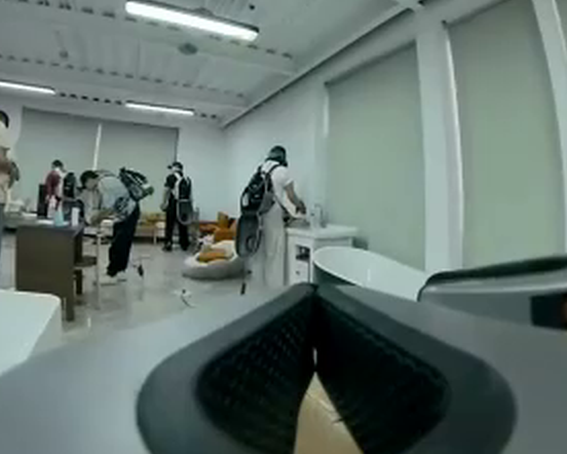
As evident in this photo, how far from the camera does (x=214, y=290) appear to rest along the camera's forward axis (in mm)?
3608

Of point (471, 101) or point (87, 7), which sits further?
point (87, 7)

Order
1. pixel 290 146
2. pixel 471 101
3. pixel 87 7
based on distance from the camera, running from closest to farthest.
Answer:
pixel 471 101 < pixel 87 7 < pixel 290 146

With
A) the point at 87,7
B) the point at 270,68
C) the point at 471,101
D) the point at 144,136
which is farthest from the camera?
the point at 144,136

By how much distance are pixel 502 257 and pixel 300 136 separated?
9.146ft

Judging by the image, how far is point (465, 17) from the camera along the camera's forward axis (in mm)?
1889

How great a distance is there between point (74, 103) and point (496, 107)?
5.555m

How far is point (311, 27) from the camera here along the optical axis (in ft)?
9.305

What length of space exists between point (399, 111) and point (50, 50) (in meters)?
4.616

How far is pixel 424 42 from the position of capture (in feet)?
6.950

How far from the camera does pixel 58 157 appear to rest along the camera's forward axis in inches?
169.51

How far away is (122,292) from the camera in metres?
3.171

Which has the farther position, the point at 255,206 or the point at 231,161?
the point at 231,161

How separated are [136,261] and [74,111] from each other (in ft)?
8.343

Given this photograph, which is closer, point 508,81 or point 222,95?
point 508,81

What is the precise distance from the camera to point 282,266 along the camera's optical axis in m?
3.284

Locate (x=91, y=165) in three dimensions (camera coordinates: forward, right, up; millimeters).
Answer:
(4528, -3082, 837)

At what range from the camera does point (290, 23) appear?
2.763 metres

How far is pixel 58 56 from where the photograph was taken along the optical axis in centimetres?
348.8

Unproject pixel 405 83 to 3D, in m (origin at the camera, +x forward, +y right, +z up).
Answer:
(2.534, 1.151, 1.300)

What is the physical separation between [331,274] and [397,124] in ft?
5.095

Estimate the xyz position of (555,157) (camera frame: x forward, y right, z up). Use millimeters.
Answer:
(1539, 1724, 336)

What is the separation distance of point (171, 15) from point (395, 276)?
281.1 cm
